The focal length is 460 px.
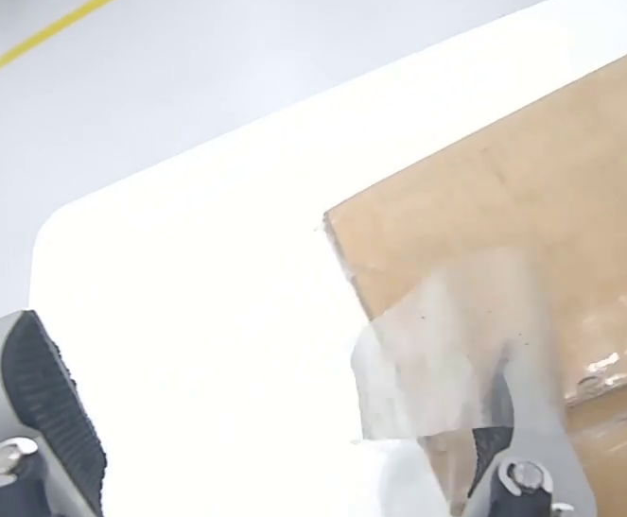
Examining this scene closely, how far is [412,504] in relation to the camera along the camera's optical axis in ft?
0.951

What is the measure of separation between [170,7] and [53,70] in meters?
0.562

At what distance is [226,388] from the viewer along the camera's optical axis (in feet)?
1.212

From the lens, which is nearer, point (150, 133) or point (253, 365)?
point (253, 365)

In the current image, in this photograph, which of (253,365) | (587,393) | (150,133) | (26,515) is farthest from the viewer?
(150,133)

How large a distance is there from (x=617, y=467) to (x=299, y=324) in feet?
0.856

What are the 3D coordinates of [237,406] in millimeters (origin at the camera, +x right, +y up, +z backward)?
(-62, -122, -359)

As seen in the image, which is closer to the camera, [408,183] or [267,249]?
[408,183]

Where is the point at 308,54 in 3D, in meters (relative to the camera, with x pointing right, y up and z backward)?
(-0.016, 0.608, -1.451)

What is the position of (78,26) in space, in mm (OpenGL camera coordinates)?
(-1004, 991, -1975)

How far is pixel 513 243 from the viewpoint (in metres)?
0.185

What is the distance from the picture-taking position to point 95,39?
1.884 meters

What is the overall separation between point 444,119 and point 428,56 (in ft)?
0.253

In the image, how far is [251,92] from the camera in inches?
57.28

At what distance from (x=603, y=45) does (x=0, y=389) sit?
487 millimetres

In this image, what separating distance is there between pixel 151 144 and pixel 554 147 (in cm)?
147.0

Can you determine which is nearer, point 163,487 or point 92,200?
point 163,487

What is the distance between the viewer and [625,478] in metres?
0.137

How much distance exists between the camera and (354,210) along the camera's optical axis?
0.214m

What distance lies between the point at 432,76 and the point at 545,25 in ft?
0.339

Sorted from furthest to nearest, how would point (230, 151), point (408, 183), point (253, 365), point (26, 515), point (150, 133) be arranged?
point (150, 133) > point (230, 151) > point (253, 365) > point (408, 183) > point (26, 515)

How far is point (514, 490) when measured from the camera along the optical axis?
80 mm

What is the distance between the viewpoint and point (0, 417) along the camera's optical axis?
79 millimetres
